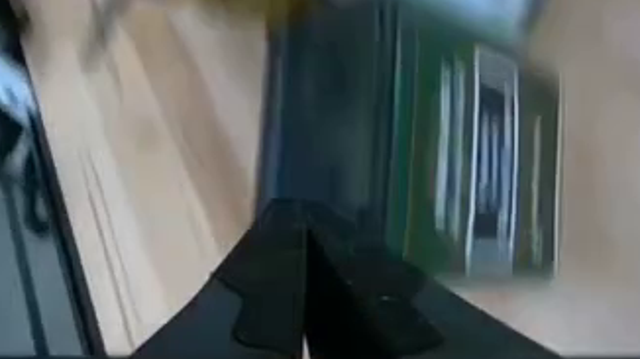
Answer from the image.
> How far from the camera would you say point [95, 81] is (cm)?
34.3 cm.
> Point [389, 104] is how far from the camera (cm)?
12.0 cm.
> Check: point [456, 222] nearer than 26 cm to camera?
Yes.
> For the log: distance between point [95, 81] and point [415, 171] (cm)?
26.7 cm.
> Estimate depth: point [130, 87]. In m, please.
0.317 m.
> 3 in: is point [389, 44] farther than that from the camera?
Yes.
